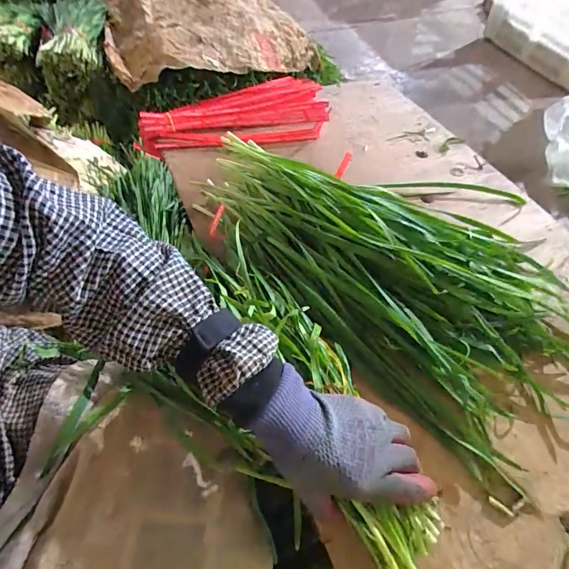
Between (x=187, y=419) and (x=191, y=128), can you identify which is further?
(x=191, y=128)

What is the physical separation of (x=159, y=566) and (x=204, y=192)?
0.444 metres

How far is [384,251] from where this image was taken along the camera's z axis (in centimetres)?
43.7

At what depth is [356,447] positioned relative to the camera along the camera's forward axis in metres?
0.297

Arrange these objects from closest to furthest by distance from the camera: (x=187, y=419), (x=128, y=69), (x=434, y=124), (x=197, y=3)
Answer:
(x=187, y=419) < (x=434, y=124) < (x=128, y=69) < (x=197, y=3)

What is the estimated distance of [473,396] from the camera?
392 mm

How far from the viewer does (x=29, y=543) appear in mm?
309

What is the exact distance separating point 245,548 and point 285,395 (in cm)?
16.0

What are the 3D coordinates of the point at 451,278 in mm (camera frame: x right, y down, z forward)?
(202, -7, 443)

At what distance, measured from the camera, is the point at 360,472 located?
11.27 inches

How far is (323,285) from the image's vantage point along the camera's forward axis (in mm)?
435

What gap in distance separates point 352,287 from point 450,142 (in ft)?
1.402

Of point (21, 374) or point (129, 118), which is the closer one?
point (21, 374)

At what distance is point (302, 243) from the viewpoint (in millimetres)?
455

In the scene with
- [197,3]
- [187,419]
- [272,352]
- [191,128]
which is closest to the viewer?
[272,352]

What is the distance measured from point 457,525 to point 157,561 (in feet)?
0.884

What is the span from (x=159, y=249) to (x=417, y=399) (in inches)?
12.00

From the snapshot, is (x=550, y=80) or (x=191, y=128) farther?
(x=550, y=80)

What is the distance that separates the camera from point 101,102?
117.2 centimetres

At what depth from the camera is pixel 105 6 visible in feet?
3.839

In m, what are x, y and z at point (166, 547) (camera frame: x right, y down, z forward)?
(-0.102, 0.229, 0.319)

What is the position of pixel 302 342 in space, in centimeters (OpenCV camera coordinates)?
(1.9, 6.2, 38.7)

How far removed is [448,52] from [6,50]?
188.1cm
